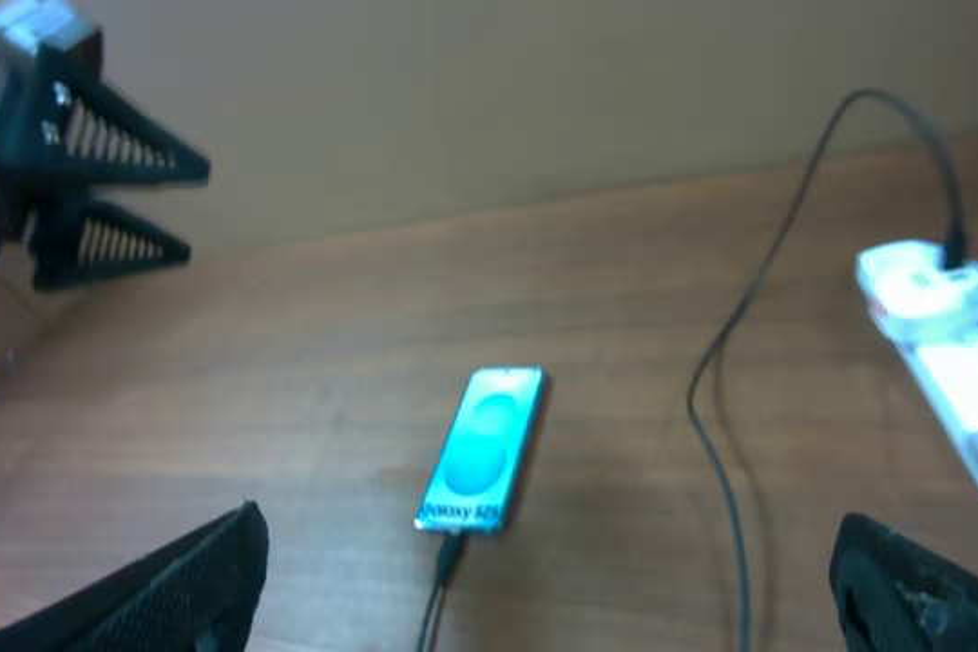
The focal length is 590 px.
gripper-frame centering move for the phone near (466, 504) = 6.1 cm to the left, 21.7 cm down.
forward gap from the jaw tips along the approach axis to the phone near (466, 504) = 25.2 cm.
